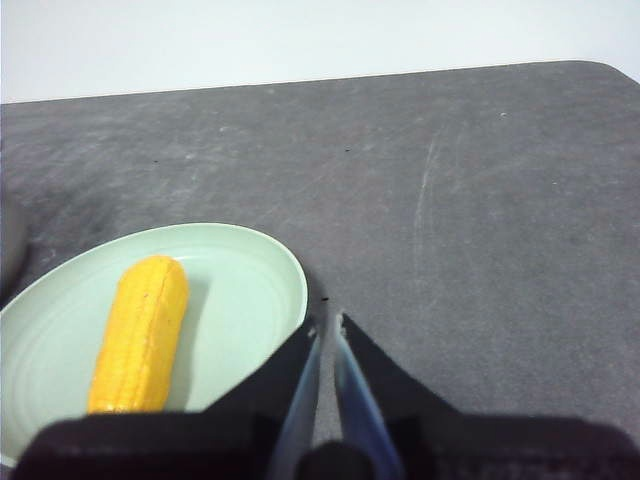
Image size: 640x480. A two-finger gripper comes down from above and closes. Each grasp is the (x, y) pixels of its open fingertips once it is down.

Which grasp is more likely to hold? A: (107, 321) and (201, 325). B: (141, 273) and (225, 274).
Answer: A

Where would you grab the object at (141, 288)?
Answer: [[92, 352], [205, 338]]

